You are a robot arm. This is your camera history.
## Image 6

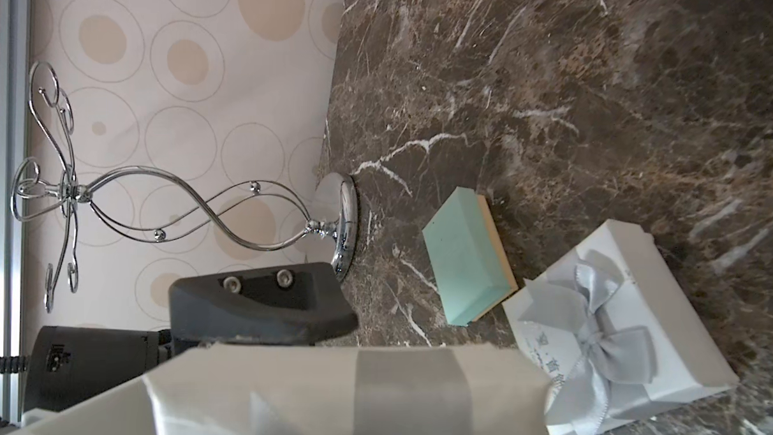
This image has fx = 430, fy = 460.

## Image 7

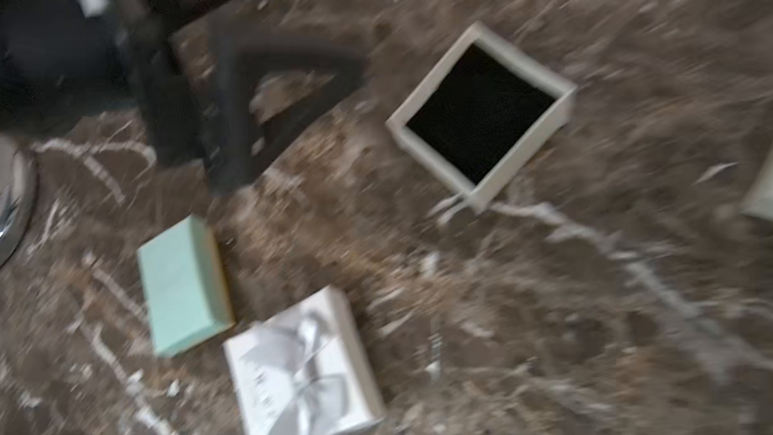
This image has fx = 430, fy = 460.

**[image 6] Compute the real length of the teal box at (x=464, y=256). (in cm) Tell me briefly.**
About 8.2 centimetres, I think.

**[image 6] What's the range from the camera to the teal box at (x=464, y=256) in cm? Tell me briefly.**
About 29.7 centimetres.

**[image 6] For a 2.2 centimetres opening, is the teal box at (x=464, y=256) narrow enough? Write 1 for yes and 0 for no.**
0

